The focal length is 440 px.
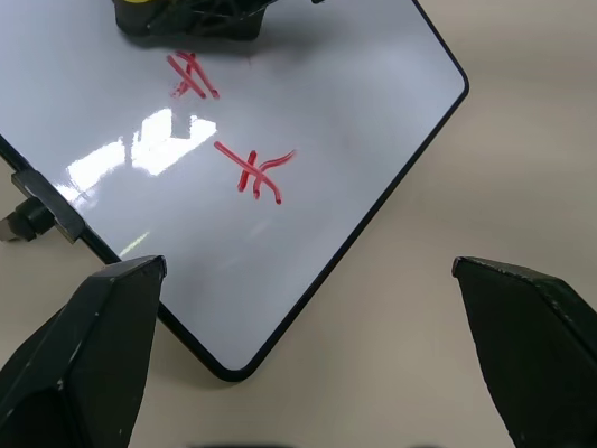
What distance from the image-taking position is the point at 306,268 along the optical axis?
0.224m

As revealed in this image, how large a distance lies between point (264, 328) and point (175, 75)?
0.123 meters

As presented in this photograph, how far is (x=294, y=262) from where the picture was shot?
0.221 meters

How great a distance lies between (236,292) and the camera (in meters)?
0.201

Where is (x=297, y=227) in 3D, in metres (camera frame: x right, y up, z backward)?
(-0.001, -0.002, -0.226)

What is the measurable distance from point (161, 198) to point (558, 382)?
15.7 centimetres

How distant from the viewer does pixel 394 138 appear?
28.1 cm

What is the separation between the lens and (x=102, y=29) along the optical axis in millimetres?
189

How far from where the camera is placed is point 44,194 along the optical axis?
0.159 m

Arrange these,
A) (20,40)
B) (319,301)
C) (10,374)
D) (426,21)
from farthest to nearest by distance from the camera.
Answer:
(426,21)
(319,301)
(20,40)
(10,374)

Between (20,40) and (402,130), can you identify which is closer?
(20,40)

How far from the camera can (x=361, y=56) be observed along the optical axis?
0.277m

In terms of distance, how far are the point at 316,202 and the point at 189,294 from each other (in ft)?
0.277

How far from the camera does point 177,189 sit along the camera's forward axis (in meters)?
0.191

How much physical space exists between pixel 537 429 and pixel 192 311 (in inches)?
5.52

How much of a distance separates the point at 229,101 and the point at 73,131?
0.073m

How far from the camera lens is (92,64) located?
184mm

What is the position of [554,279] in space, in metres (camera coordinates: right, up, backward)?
(0.045, -0.010, -0.079)

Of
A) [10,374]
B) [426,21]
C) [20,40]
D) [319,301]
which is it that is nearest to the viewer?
[10,374]

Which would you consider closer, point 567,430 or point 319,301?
point 567,430

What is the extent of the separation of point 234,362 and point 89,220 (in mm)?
85

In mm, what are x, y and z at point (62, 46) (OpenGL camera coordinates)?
(-98, 74, -179)
